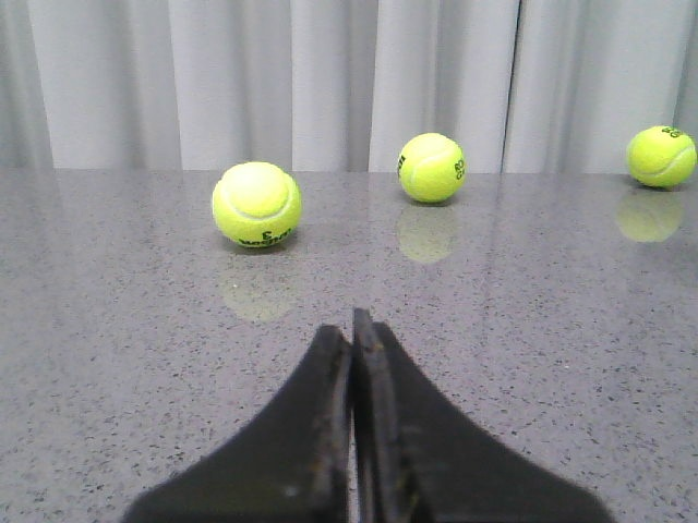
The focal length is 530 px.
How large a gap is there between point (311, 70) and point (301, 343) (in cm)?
40.5

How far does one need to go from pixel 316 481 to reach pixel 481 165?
624mm

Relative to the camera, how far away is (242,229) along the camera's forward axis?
39.4cm

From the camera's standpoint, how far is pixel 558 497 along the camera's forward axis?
6.0cm

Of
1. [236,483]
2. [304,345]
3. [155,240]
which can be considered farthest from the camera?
[155,240]

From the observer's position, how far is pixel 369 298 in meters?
0.346

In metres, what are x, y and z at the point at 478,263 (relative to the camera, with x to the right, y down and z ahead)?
(0.096, 0.019, 0.400)

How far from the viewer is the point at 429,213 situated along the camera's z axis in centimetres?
50.8

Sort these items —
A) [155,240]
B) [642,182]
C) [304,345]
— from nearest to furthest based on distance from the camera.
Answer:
1. [304,345]
2. [155,240]
3. [642,182]

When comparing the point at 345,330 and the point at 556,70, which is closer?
the point at 345,330

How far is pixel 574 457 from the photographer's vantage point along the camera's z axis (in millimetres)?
218

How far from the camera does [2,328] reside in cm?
31.0

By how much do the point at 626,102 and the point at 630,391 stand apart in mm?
483

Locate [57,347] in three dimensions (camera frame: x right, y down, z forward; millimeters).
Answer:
(-159, 60, 293)

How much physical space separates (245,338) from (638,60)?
1.853 feet

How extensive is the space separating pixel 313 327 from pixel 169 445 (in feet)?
0.356

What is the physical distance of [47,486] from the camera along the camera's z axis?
20.3 cm

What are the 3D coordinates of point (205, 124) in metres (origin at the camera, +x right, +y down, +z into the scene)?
(-0.170, -0.133, 0.634)

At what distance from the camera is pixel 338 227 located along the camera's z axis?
1.547 feet

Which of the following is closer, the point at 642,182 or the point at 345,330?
the point at 345,330

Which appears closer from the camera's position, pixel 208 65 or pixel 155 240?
pixel 155 240

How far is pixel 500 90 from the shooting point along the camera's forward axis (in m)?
0.621

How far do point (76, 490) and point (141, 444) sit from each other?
29 millimetres
